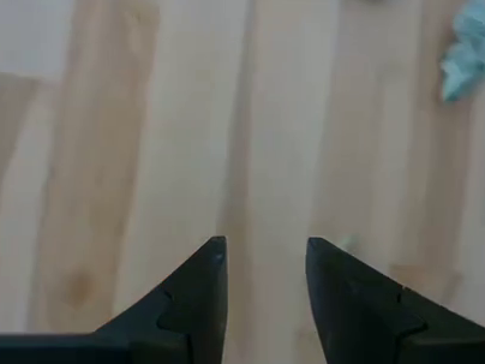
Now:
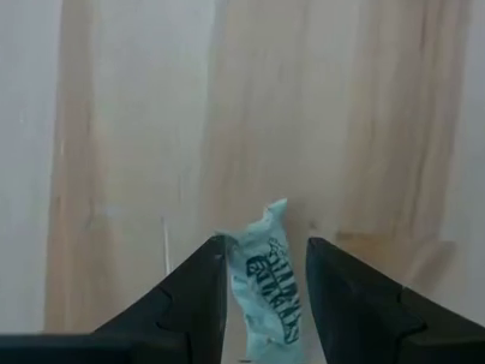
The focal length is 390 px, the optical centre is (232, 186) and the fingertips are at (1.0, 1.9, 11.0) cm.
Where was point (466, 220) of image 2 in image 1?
[469, 260]
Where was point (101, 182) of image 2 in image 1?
[249, 230]
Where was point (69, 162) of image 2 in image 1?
[229, 216]
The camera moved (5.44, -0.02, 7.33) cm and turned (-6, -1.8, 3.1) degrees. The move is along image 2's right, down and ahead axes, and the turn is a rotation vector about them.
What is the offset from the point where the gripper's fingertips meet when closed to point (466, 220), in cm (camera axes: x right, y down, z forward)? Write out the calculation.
Same point in image 1: (469, 260)
Lens distortion: small
Corrected for the turn = (469, 260) rotated by (6, 1.8, -3.1) degrees = (486, 206)
Shift in x = 486 - 466 = 20 px
Pixels from centre = 486 - 232 = 254 px
Depth = (focal length * move right - pixels from centre * move ahead) / shift = (390 * 5.44 - 254 * 7.33) / 20 = (2121.6 - 1861.82) / 20 = 259.78 / 20 = 13.0 cm
Right of the camera = (x - centre x) * depth / focal length = (466 - 232) * 13.0 / 390 = 7.8 cm
Down from the camera = (y - centre y) * depth / focal length = (220 - 186) * 13.0 / 390 = 1.1 cm
From the fingertips = (right, down, depth) - fingertips = (7.8, 1.1, 13.0) - (1.0, 1.9, 11.0) = (6.8, -0.8, 2.0) cm
Between the fingers? no
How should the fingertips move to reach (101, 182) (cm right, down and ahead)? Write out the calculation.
Same point in image 1: (249, 230)
Lens distortion: small
Corrected for the turn = (249, 230) rotated by (6, 1.8, -3.1) degrees = (262, 188)
Shift in x = 262 - 101 = 161 px
Pixels from centre = 262 - 232 = 30 px
Depth = (focal length * move right - pixels from centre * move ahead) / shift = (390 * 5.44 - 30 * 7.33) / 161 = (2121.6 - 219.9) / 161 = 1901.7 / 161 = 11.8 cm
Right of the camera = (x - centre x) * depth / focal length = (101 - 232) * 11.8 / 390 = -4.0 cm
Down from the camera = (y - centre y) * depth / focal length = (182 - 186) * 11.8 / 390 = -0.1 cm
From the fingertips = (right, down, depth) - fingertips = (-4.0, -0.1, 11.8) - (1.0, 1.9, 11.0) = (-5.0, -2.0, 0.8) cm
Between the fingers? maybe
